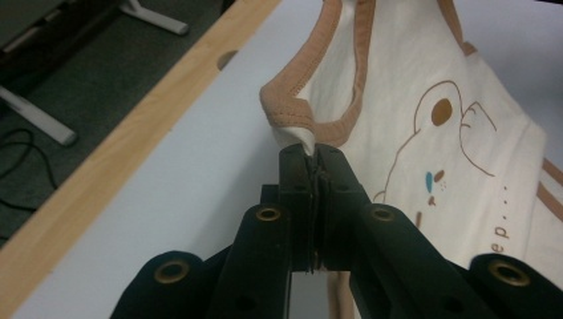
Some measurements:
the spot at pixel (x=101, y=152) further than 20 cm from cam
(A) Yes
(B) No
A
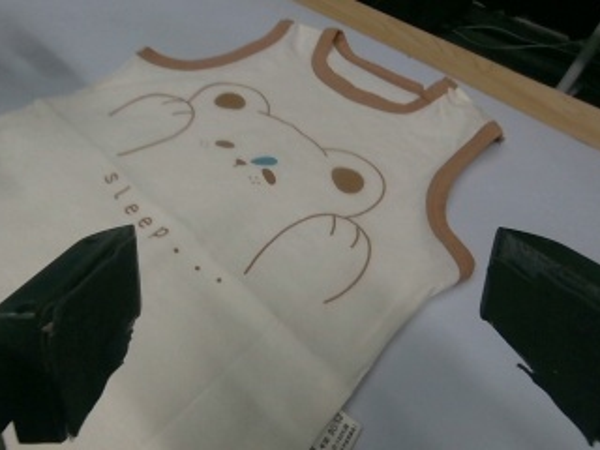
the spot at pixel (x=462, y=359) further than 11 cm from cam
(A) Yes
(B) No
A
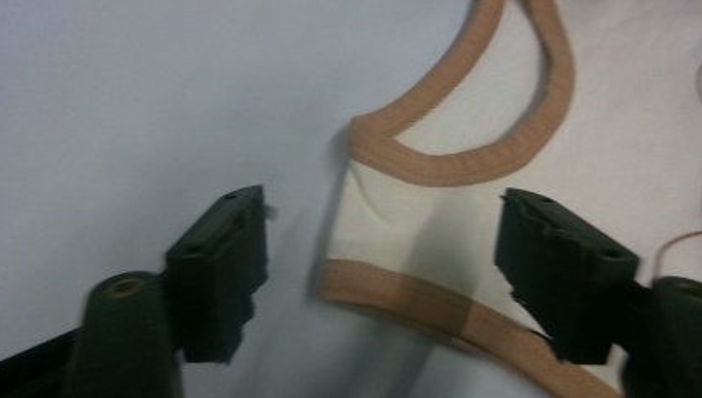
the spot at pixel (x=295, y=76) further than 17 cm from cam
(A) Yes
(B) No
B
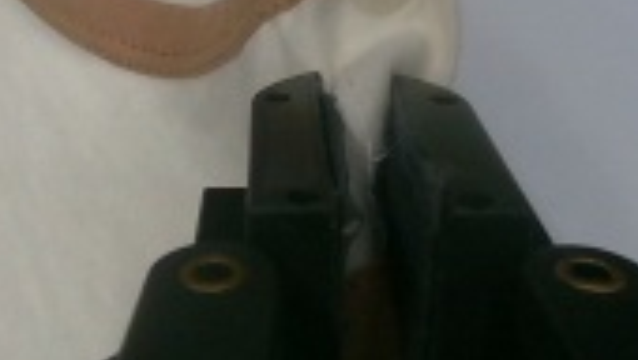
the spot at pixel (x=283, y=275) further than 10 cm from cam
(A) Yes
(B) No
B
